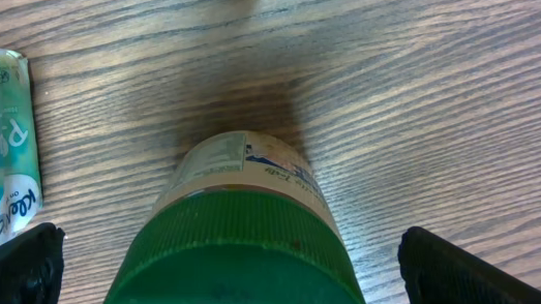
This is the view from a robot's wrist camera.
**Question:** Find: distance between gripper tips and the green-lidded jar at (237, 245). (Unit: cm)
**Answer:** ~3cm

